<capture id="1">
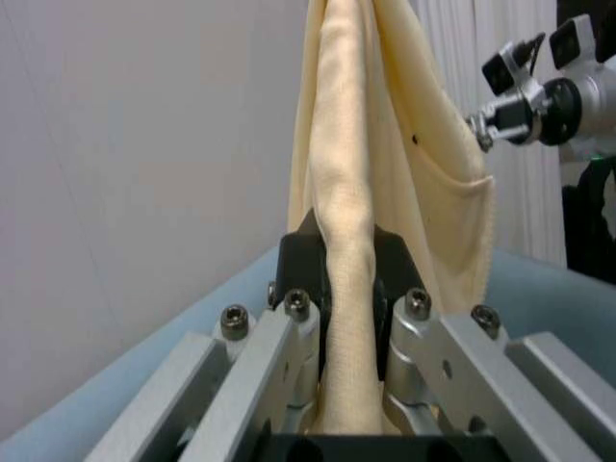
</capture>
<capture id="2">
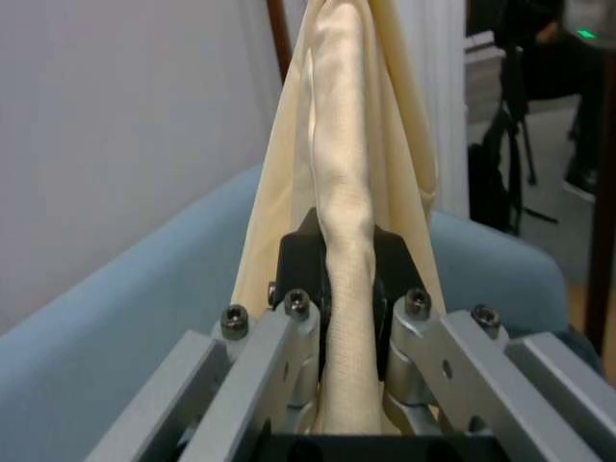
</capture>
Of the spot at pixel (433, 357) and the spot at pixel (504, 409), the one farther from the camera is the spot at pixel (433, 357).
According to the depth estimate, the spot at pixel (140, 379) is 503 mm from the camera.
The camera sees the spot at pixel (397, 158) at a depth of 167 mm.
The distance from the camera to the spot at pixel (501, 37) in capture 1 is 845 mm.
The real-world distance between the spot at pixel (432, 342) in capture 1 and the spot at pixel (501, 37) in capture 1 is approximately 1014 mm.
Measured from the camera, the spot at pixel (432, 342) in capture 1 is 84 mm away.
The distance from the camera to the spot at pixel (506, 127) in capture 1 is 424 mm.
